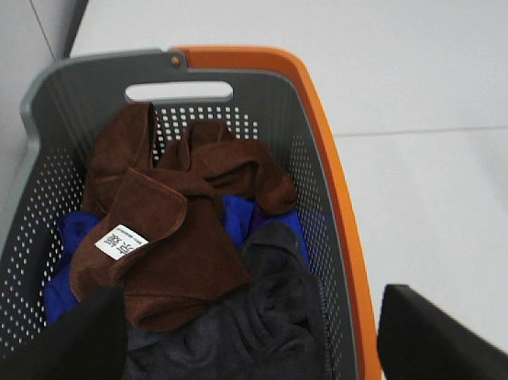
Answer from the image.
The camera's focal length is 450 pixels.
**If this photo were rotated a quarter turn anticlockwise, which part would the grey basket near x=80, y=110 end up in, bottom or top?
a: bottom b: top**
a: bottom

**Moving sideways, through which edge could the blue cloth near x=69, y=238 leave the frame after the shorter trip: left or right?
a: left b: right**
a: left

